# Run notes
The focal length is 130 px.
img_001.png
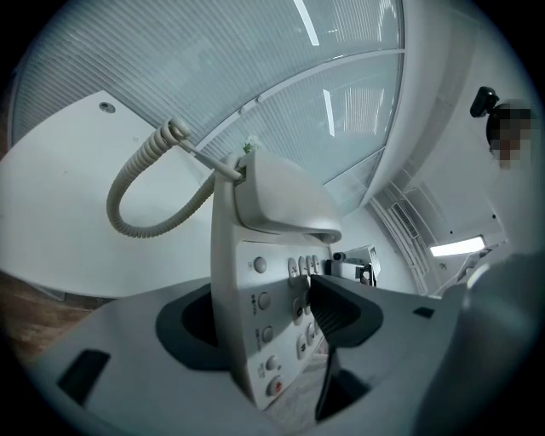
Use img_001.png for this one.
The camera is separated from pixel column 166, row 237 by 24.3 centimetres.
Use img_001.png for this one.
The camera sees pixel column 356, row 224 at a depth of 302.1 centimetres.
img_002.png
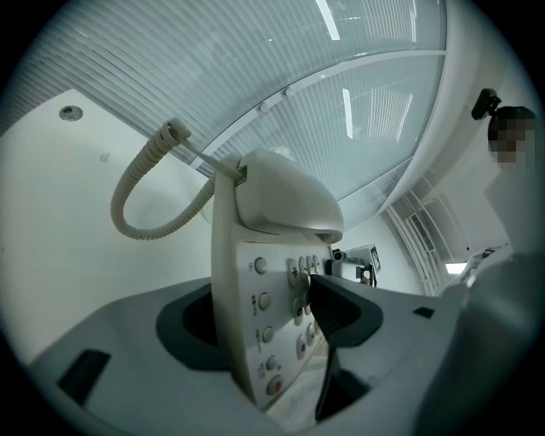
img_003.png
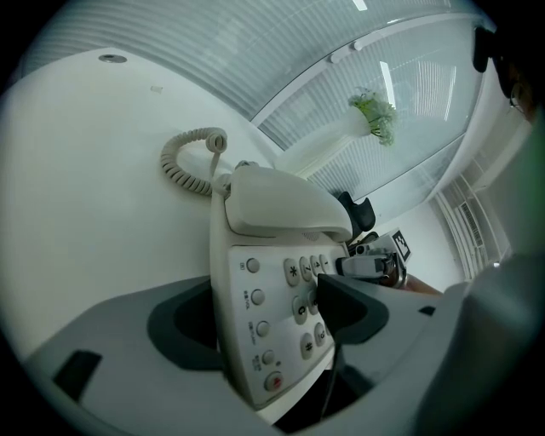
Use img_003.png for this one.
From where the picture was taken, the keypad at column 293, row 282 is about 10.6 centimetres away.
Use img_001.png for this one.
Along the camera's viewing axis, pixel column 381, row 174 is 179.6 centimetres out.
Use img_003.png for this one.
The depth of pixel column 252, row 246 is 10.0 centimetres.
